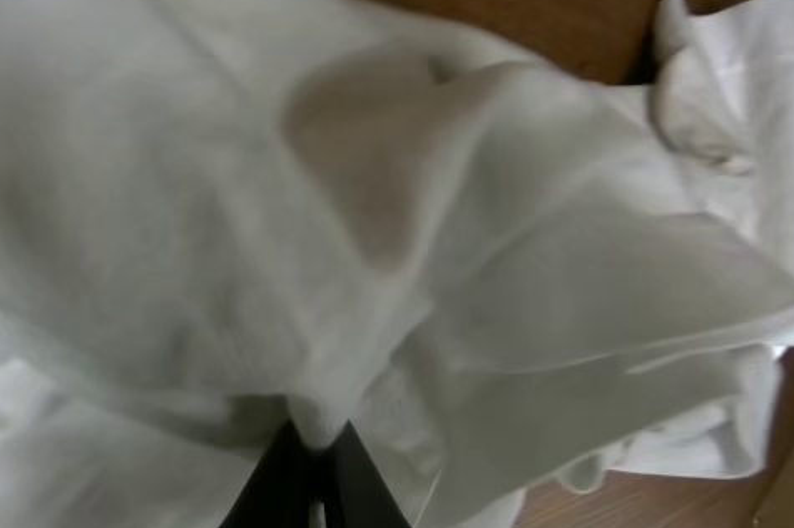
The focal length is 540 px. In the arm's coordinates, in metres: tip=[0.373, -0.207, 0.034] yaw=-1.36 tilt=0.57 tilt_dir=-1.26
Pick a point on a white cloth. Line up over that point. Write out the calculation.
White cloth: at (178, 201)
Going straight down, the gripper lands at: (286, 407)
Offset right in the image ~ -0.010 m
Offset up in the image ~ 0.037 m
Image right, in the arm's axes = (cos(yaw), sin(yaw)) = (cos(-1.36), sin(-1.36)) = (0.209, -0.978)
Image up, in the arm's axes = (-sin(yaw), cos(yaw)) = (0.978, 0.209)
Move = offset right * image right + offset up * image up = -0.010 * (0.209, -0.978) + 0.037 * (0.978, 0.209) = (0.034, 0.018) m
Target = tip + move = (0.373, -0.207) + (0.034, 0.018) = (0.407, -0.189) m
Length of the move = sqrt(0.034**2 + 0.018**2) = 0.038 m
Lined up already (within 0.02 m)? 0.038 >= 0.02, so no
